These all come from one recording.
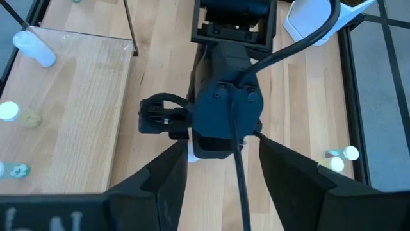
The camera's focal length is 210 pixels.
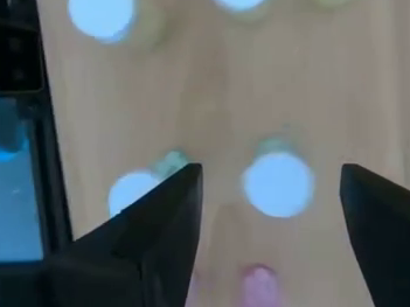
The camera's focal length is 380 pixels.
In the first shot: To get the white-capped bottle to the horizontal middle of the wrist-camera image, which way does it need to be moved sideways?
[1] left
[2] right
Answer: 2
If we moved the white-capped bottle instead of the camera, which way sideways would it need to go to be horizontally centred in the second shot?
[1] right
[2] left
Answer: 2
